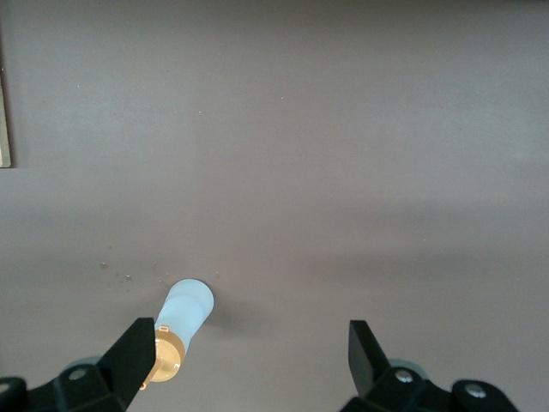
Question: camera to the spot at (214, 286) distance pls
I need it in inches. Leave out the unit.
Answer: 20.3

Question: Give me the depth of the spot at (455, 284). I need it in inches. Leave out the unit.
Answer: 20.4

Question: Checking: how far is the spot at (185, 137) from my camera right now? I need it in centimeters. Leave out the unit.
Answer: 47.9

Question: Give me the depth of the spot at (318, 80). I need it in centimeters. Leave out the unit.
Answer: 46.8

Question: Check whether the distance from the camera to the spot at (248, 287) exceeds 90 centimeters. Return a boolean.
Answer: false

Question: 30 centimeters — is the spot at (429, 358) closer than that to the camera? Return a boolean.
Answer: false

